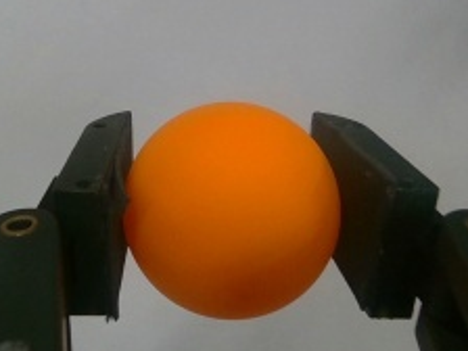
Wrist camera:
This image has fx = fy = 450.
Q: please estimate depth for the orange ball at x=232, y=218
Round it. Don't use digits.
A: eight centimetres
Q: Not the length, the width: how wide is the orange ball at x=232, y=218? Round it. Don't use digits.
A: four centimetres
